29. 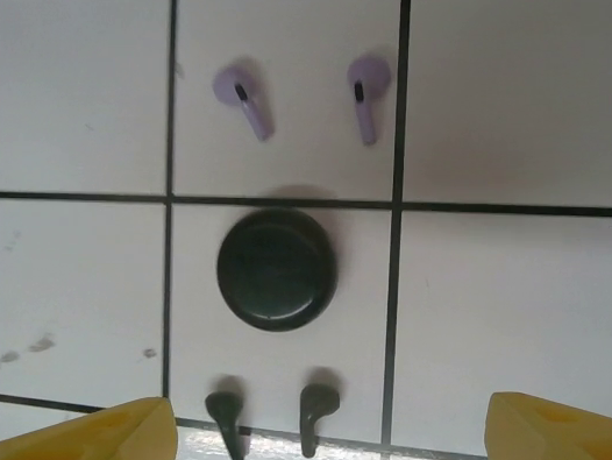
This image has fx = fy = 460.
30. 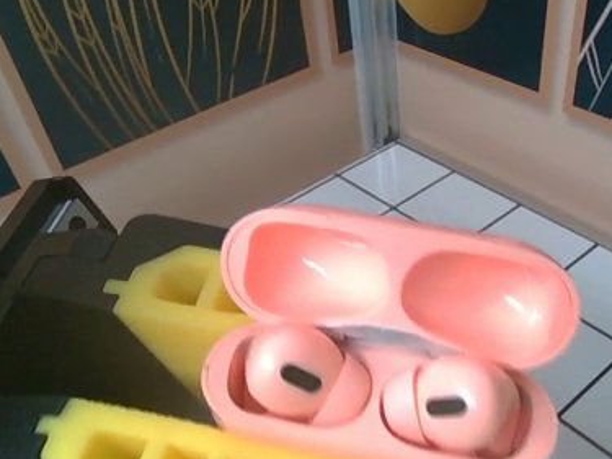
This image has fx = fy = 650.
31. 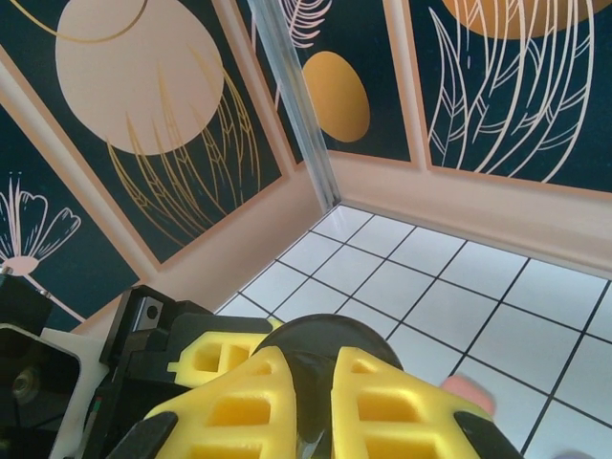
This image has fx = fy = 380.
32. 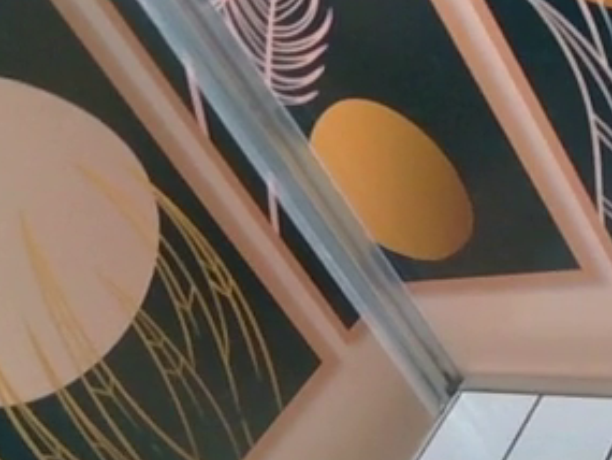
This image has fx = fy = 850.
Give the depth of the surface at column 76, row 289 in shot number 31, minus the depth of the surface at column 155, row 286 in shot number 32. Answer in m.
-0.142 m
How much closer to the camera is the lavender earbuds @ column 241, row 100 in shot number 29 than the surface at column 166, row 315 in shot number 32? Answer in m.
0.555 m
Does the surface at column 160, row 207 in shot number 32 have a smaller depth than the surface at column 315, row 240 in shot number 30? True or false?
false
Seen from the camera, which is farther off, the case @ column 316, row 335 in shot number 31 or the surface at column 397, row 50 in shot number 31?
the surface at column 397, row 50 in shot number 31
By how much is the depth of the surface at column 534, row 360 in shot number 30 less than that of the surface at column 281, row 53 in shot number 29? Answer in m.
0.090 m
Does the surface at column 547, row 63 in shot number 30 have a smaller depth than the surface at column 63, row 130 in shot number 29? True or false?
false
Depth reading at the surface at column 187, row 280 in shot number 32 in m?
0.760 m
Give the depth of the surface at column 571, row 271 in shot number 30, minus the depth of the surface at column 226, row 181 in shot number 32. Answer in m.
-0.190 m
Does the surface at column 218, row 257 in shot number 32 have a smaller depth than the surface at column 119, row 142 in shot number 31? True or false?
false
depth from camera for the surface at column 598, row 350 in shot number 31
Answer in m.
0.437 m
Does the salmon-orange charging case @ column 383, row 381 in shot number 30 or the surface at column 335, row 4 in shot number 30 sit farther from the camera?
the surface at column 335, row 4 in shot number 30
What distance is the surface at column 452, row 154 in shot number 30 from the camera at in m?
0.803 m
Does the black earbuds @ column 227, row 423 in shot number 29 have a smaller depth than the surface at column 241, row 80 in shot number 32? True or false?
true
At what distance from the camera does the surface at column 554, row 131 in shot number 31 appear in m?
0.473 m
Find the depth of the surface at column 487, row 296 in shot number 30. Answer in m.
0.106 m
